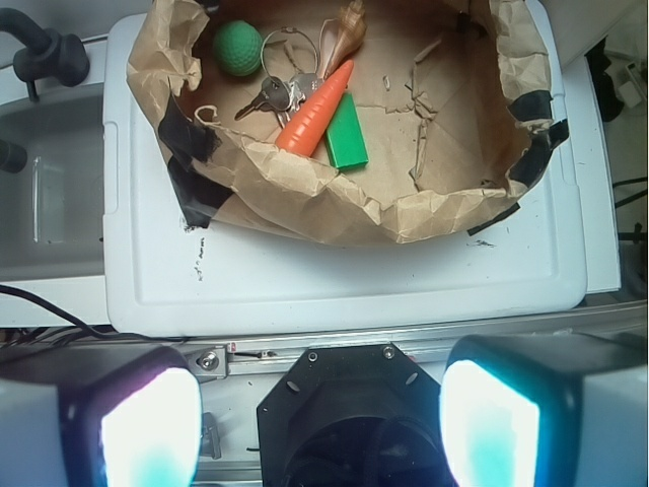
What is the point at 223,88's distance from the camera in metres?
0.283

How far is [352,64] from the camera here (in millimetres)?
273

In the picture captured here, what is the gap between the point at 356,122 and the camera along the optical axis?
0.273m

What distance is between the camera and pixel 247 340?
0.937 ft

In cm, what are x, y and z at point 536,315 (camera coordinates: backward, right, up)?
(-28.6, 20.3, -5.9)

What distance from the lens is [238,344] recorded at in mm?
286

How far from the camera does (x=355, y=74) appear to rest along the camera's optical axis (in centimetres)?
28.4

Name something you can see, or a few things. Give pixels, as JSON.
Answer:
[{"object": "white lid", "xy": [355, 275]}]

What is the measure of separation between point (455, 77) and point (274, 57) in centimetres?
15.8

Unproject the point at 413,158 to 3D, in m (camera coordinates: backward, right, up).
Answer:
(-0.280, 0.088, 0.075)

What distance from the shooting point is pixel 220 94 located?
0.283 metres

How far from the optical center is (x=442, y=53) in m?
0.283
